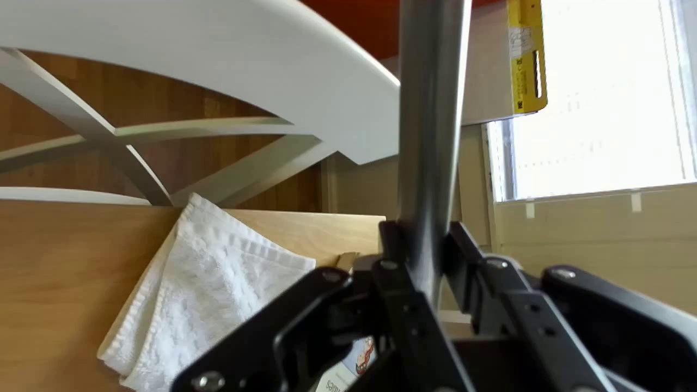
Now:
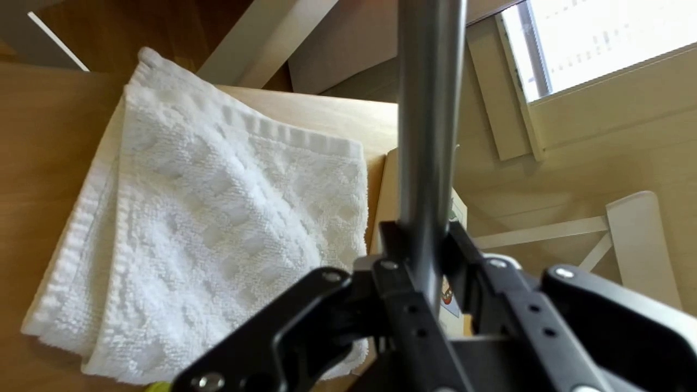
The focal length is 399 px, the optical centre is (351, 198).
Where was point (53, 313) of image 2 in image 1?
[116, 351]
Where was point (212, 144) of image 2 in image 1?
[218, 261]
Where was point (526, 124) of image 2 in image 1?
[490, 220]
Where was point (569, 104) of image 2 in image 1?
[528, 212]
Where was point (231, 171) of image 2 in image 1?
[225, 278]
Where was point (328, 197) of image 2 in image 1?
hidden
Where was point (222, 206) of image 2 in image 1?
[215, 296]
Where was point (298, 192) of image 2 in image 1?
[265, 288]
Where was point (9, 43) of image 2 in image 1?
[108, 156]
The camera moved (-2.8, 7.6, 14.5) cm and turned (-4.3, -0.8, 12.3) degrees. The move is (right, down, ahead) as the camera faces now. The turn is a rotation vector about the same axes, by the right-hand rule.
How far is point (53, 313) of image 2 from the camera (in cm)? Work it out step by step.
Match in image 1: (116, 351)
Lens distortion: small
With the camera's turn undone = (116, 351) rotated by (4.3, 0.8, -12.3) degrees = (163, 361)
Shift in x = 163 − 53 = 110 px
Pixels from centre = 163 − 351 = -188 px
Depth = (focal length × move right − pixels from centre × move ahead) ÷ shift = (399 × (-2.8) − (-188) × 14.5) ÷ 110 = (-1117.2 − (-2726)) ÷ 110 = 1608.8 ÷ 110 = 14.6 cm
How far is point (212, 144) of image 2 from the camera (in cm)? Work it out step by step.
Match in image 1: (218, 261)
Lens distortion: small
With the camera's turn undone = (218, 261) rotated by (4.3, 0.8, -12.3) degrees = (239, 256)
Shift in y = 256 − 144 = 112 px
Pixels from centre = 256 − 198 = 58 px
Depth = (focal length × move down − pixels from centre × move ahead) ÷ shift = (399 × 7.6 − 58 × 14.5) ÷ 112 = (3032.4 − 841) ÷ 112 = 2191.4 ÷ 112 = 19.6 cm
